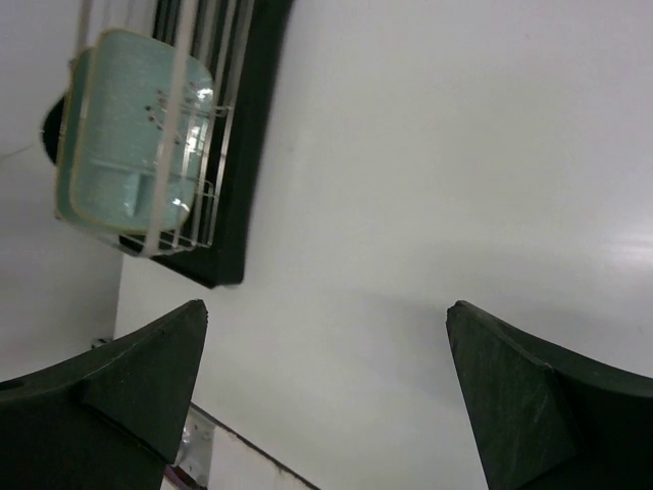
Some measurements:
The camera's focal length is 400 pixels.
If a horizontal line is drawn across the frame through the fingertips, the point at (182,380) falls below it.
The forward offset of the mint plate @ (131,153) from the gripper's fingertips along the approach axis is 30.6cm.
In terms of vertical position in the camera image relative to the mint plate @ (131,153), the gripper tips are further down.
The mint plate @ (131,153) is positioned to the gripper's left.
